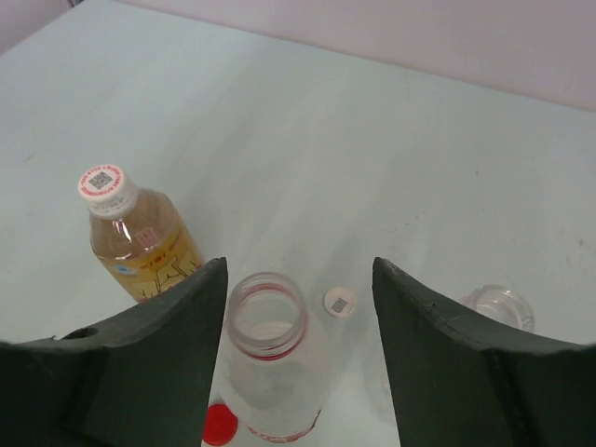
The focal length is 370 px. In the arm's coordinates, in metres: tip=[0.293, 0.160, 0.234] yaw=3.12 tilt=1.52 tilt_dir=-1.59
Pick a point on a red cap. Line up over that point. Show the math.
Red cap: at (220, 427)
Going straight down, the gripper lands at: (313, 388)
Gap right in the image: about -0.078 m
Gap up in the image: about -0.033 m
Image right, in the arm's axes = (cos(yaw), sin(yaw)) = (cos(3.12), sin(3.12)) = (-1.000, 0.022)
Image up, in the arm's axes = (-sin(yaw), cos(yaw)) = (-0.022, -1.000)
Move = gap right * image right + gap up * image up = -0.078 * (-1.000, 0.022) + (-0.033) * (-0.022, -1.000) = (0.079, 0.031) m
Goal = tip + move = (0.293, 0.160) + (0.079, 0.031) = (0.372, 0.191) m
Distance to move = sqrt(0.079^2 + 0.031^2) = 0.085 m
Lined up before the move (within 0.02 m)? 0.085 >= 0.02, so no
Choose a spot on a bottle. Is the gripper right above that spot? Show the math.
Bottle: at (142, 241)
Going straight down, the gripper lands at: (313, 388)
Gap right in the image: about -0.111 m
Gap up in the image: about 0.061 m
Image right, in the arm's axes = (cos(yaw), sin(yaw)) = (cos(3.12), sin(3.12)) = (-1.000, 0.022)
Image up, in the arm's axes = (-sin(yaw), cos(yaw)) = (-0.022, -1.000)
Move = gap right * image right + gap up * image up = -0.111 * (-1.000, 0.022) + 0.061 * (-0.022, -1.000) = (0.110, -0.063) m
Goal = tip + move = (0.293, 0.160) + (0.110, -0.063) = (0.403, 0.097) m
Distance to move = sqrt(0.110^2 + (-0.063)^2) = 0.127 m
Lined up (within 0.02 m)? 0.127 >= 0.02, so no
